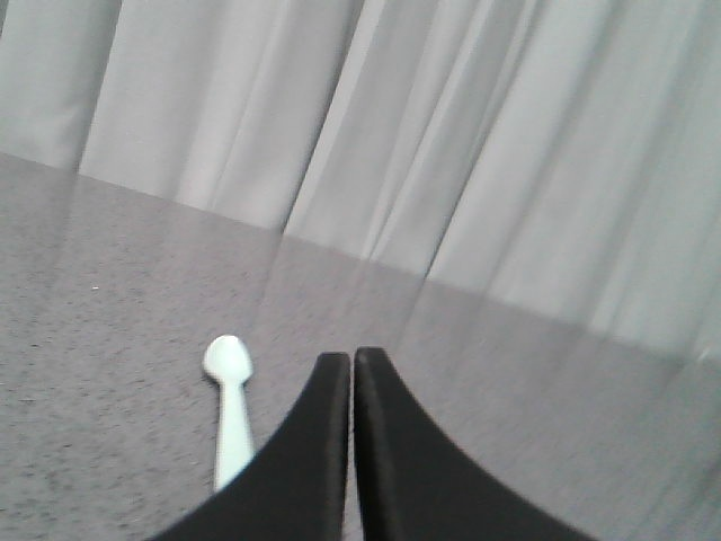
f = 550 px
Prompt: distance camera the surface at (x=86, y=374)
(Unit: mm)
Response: 337 mm

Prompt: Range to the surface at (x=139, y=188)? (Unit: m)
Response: 0.730 m

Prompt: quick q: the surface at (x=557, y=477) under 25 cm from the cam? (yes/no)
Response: no

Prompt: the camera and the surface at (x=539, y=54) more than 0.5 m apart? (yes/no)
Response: yes

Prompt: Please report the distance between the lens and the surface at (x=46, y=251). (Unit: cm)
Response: 47.3 cm

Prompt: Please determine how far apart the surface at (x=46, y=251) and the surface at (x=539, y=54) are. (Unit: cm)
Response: 64.3 cm

